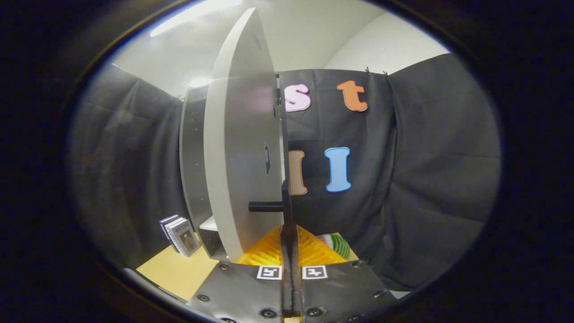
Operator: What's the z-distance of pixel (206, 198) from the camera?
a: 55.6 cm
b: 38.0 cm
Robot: a
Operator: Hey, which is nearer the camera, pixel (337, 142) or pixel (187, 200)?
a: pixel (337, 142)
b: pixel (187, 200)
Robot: b
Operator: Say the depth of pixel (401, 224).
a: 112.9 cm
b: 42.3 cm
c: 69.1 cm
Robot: c
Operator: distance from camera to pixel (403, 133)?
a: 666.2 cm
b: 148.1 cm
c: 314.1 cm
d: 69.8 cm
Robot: d
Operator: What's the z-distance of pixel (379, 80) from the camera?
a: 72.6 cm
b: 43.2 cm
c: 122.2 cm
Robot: a
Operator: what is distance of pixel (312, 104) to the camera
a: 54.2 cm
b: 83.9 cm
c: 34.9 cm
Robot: b
